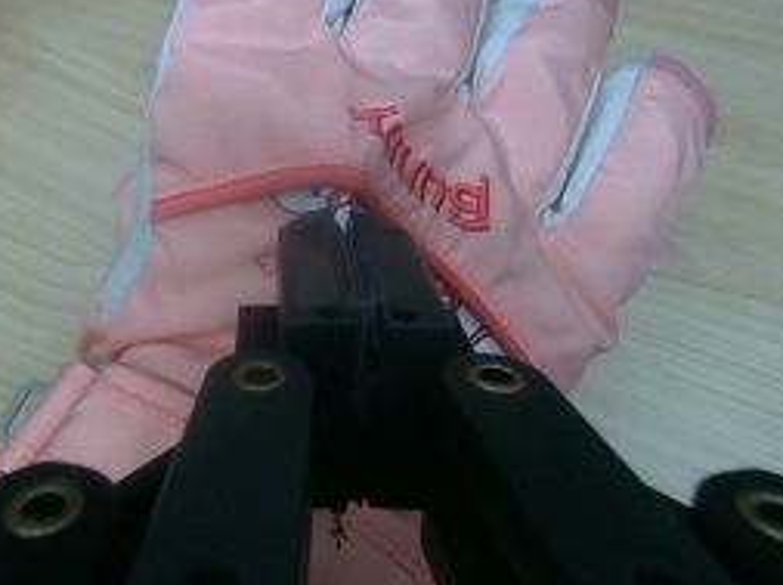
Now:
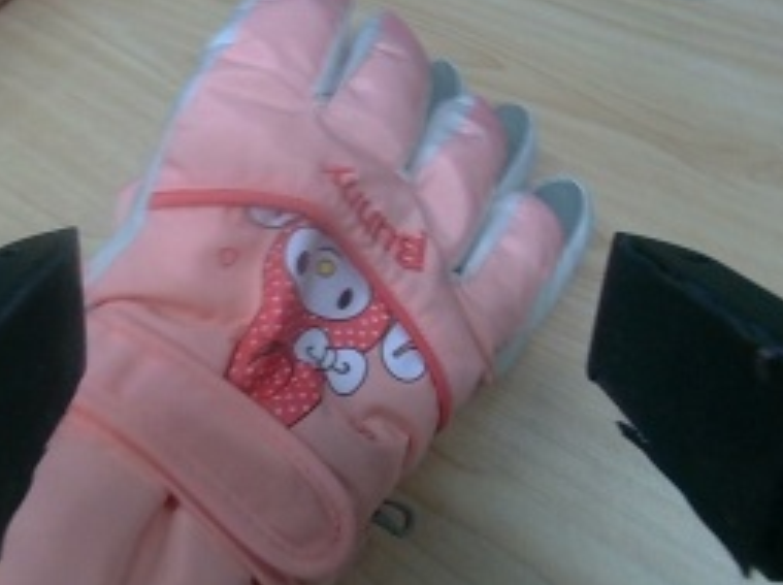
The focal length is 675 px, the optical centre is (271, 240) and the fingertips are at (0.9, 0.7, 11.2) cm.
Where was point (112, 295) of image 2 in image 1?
[132, 340]
